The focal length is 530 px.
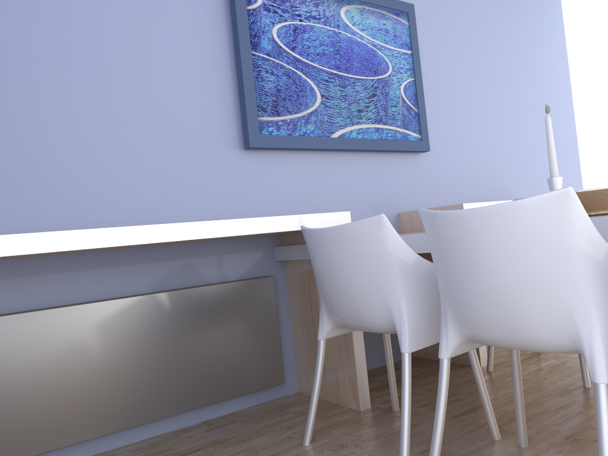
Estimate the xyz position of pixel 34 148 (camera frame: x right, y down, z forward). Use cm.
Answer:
(-102, -30, 198)

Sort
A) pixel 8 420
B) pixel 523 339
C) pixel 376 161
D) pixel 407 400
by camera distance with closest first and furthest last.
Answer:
1. pixel 523 339
2. pixel 407 400
3. pixel 8 420
4. pixel 376 161

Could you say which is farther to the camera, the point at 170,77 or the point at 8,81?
the point at 170,77

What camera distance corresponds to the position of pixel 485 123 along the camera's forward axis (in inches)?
143

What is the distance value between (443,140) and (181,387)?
2212mm

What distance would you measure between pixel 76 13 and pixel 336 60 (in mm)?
1288

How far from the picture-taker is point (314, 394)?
1.92 meters

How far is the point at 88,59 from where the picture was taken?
213 centimetres

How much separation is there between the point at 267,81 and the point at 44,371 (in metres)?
1.58

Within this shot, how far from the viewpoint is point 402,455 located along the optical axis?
153 cm

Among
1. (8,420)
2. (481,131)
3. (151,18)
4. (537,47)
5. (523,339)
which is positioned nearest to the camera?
(523,339)

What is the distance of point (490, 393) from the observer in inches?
88.7

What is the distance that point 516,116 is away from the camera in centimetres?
387

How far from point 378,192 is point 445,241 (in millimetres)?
1653

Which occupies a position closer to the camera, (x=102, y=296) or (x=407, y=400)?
(x=407, y=400)

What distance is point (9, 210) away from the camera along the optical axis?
1.92m

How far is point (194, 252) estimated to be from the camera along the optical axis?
232 centimetres

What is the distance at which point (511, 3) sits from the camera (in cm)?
395

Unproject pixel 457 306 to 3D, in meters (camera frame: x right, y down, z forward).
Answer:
(0.41, 0.21, 1.41)

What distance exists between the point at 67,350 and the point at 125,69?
3.79 ft

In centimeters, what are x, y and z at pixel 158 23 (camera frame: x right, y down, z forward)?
(-64, -90, 231)

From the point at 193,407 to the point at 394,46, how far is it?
224 centimetres

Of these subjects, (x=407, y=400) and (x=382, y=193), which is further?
(x=382, y=193)
